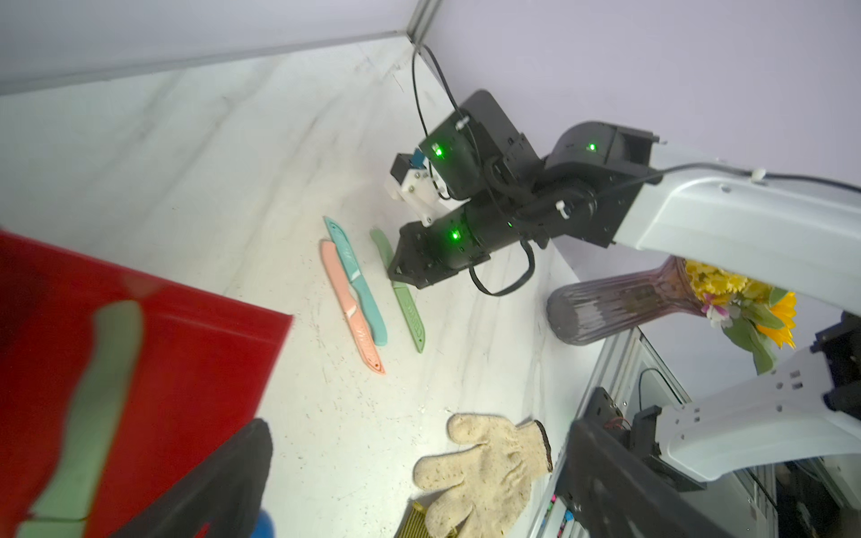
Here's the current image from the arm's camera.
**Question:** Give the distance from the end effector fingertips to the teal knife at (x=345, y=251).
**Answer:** About 323 millimetres.

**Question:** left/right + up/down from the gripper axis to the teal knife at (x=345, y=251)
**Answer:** Left by 102 millimetres, down by 74 millimetres.

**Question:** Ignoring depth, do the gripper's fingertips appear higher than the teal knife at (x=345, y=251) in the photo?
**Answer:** No.

